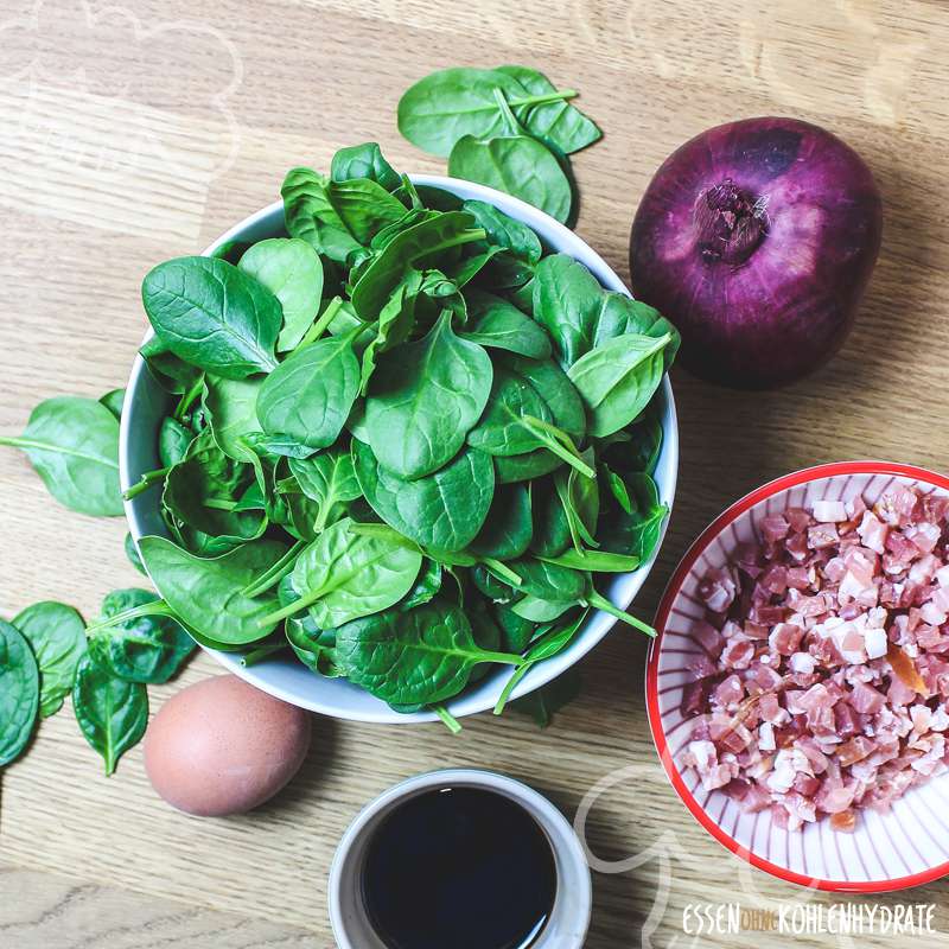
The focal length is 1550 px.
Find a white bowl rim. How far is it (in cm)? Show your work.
Pixel: (593, 621)
Edge pixels: (380, 720), (513, 198)
Size in pixels = sqrt((513 - 380)^2 + (720 - 198)^2) = 539 px
Physical size ≈ 16.7 cm
Distance from the camera = focal length * physical size / size in pixels = 1550 * 16.7 / 539 = 48.0 cm
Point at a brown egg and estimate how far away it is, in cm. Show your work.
Pixel: (224, 746)
Edge pixels: (145, 764), (309, 728)
Size in pixels = sqrt((309 - 145)^2 + (764 - 728)^2) = 168 px
Physical size ≈ 5.8 cm
Distance from the camera = focal length * physical size / size in pixels = 1550 * 5.8 / 168 = 53.5 cm
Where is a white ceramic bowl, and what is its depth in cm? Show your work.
Pixel: (290, 668)
Edge pixels: (214, 654), (626, 293)
Size in pixels = sqrt((626 - 214)^2 + (654 - 293)^2) = 548 px
Physical size ≈ 17.1 cm
Distance from the camera = focal length * physical size / size in pixels = 1550 * 17.1 / 548 = 48.4 cm
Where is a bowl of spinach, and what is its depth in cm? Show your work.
Pixel: (399, 443)
Edge pixels: (142, 348), (660, 542)
Size in pixels = sqrt((660 - 142)^2 + (542 - 348)^2) = 553 px
Physical size ≈ 16.7 cm
Distance from the camera = focal length * physical size / size in pixels = 1550 * 16.7 / 553 = 46.8 cm
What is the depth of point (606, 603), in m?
0.47
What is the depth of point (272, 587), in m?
0.48
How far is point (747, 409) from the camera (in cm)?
55.7
